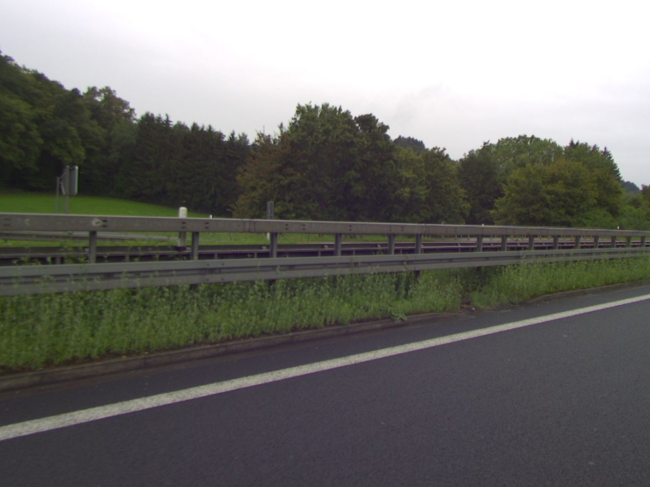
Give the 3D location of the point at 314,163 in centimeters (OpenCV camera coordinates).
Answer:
(-72, -552, 3604)

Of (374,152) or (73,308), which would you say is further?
(374,152)

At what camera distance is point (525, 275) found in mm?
11332

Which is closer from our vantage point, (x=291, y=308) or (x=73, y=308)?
(x=73, y=308)

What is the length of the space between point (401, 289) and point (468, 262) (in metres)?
2.26

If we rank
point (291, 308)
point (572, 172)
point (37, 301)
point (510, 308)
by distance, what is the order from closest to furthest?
point (37, 301), point (291, 308), point (510, 308), point (572, 172)

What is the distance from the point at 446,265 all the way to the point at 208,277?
5.16 m

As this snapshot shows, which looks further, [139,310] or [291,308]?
[291,308]

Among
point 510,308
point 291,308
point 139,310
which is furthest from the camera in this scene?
point 510,308

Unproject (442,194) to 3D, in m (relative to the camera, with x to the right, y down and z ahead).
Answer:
(9.80, -3.90, 41.97)

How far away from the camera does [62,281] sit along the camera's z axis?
229 inches

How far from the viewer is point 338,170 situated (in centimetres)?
3806

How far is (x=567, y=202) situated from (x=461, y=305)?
170ft

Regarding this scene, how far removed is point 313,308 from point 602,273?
33.5 feet

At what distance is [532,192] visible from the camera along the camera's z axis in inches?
2169

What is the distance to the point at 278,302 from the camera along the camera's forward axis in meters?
7.38

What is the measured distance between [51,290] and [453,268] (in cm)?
854

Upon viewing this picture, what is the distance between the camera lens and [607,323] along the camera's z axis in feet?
26.7

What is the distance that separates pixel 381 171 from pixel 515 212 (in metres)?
25.2

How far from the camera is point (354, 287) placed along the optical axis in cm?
858

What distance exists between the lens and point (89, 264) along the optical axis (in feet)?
19.7

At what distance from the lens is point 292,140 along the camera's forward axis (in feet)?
117

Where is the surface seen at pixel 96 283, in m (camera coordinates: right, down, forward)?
(-2.65, 0.45, 6.04)
